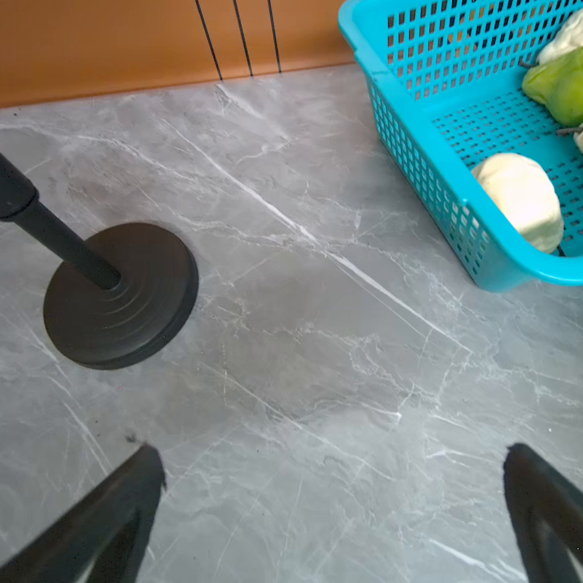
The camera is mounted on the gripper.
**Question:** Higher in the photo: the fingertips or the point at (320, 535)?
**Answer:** the fingertips

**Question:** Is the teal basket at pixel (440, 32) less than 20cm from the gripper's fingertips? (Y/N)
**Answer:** N

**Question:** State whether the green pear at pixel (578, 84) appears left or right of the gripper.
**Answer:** right

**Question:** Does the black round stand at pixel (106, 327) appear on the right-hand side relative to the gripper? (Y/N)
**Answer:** N

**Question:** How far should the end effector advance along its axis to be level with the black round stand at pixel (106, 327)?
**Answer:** 14.7cm

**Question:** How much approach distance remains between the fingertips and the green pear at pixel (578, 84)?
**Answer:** 29.3cm

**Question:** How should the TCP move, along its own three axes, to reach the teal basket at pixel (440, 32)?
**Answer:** right 9.7cm, up 12.5cm and forward 31.7cm

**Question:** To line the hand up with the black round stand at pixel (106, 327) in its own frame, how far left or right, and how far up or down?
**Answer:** left 16.9cm and down 6.4cm

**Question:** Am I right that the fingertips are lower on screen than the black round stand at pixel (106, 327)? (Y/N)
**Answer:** Y

